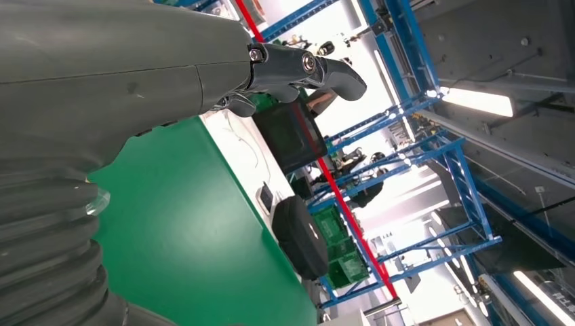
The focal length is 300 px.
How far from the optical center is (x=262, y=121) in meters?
1.784
